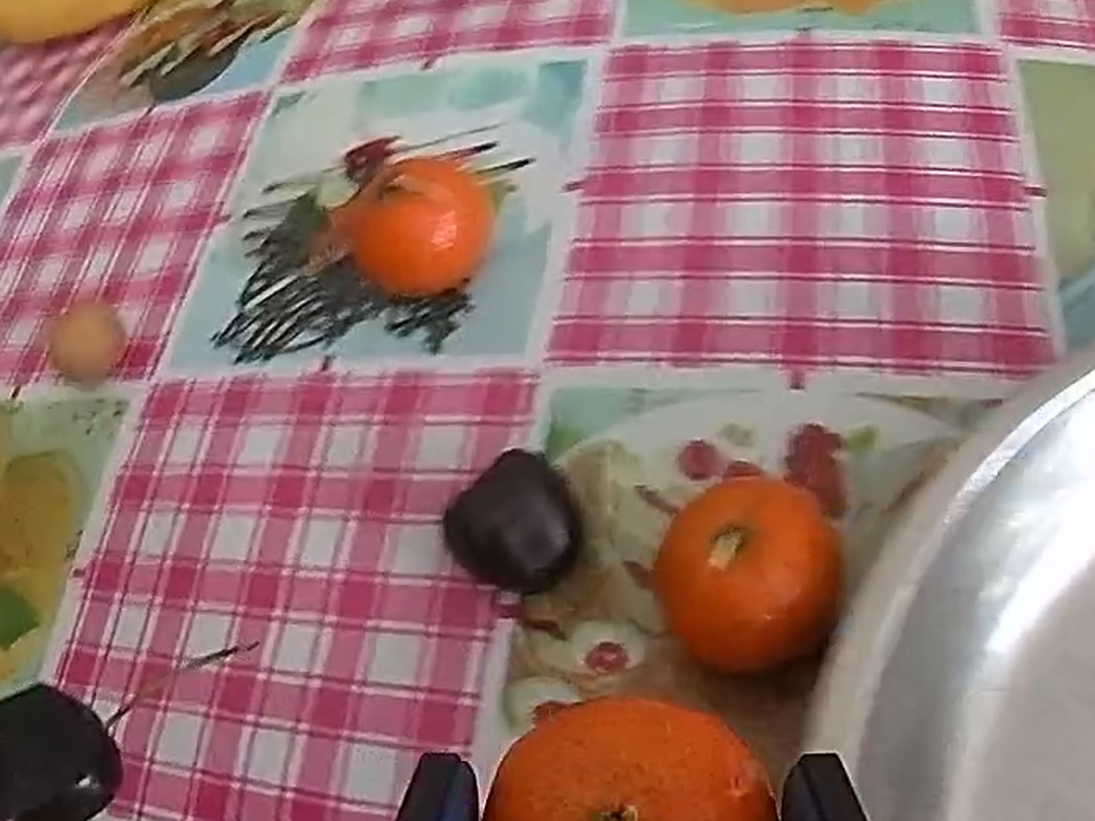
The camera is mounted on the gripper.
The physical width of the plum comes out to 1 inch.
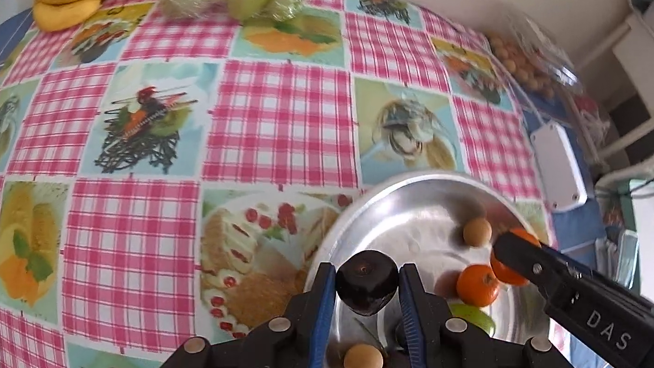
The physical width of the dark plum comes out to 1 inch.
